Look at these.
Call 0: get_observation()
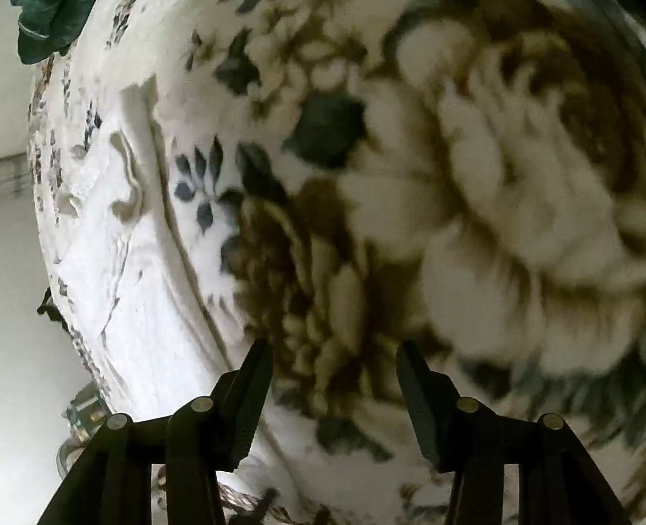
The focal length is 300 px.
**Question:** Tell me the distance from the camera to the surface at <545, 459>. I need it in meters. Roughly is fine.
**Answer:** 0.04 metres.

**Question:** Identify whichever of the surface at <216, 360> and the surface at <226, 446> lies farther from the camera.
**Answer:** The surface at <216, 360>.

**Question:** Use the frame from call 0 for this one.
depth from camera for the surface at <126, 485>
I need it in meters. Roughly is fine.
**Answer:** 0.04 metres.

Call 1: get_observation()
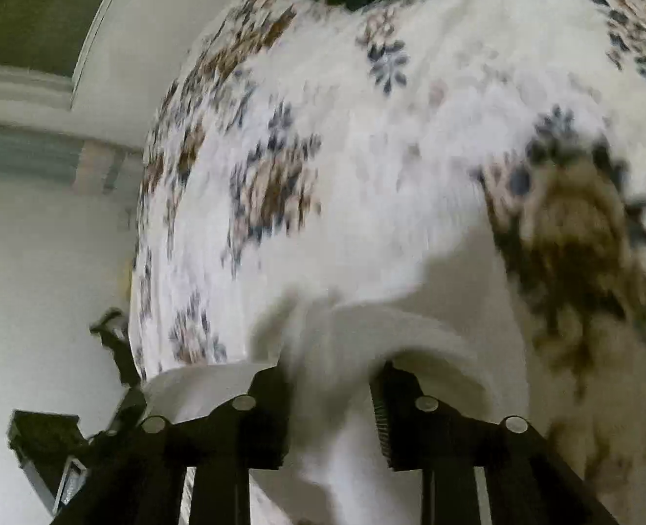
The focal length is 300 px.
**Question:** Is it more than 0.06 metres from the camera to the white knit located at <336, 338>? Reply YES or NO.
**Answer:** YES.

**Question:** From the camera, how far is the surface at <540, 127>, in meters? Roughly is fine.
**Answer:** 0.07 metres.

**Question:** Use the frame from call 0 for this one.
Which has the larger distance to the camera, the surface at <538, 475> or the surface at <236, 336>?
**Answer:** The surface at <236, 336>.

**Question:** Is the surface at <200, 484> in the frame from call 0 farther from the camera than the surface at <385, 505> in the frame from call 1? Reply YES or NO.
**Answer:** NO.

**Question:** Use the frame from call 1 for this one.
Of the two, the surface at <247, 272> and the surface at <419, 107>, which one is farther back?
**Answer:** The surface at <247, 272>.

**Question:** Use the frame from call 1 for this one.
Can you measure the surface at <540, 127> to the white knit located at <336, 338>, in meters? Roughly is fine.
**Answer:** 0.11 metres.

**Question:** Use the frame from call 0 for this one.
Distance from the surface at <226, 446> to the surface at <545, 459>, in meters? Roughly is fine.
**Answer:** 0.08 metres.

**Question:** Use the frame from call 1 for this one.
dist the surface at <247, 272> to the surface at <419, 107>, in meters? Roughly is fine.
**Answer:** 0.13 metres.

